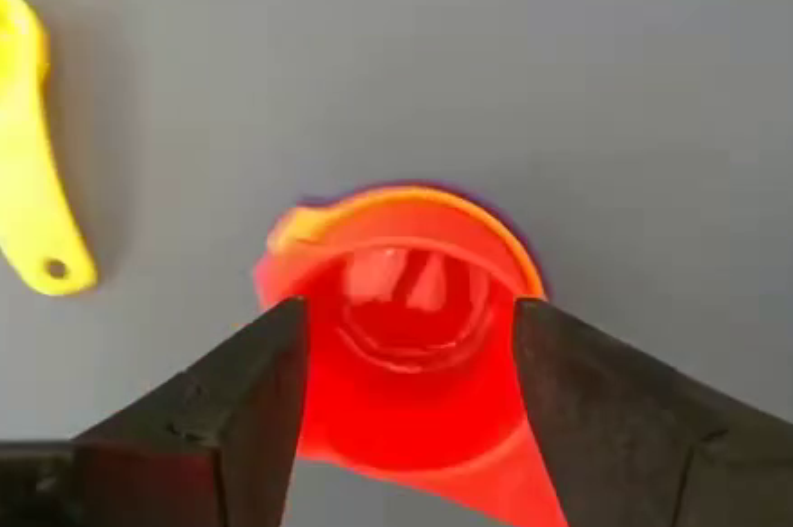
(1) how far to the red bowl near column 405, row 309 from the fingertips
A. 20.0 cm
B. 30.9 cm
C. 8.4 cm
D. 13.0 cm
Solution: C
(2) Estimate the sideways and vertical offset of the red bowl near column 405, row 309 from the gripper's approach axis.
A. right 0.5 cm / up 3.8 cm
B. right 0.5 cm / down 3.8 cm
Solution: B
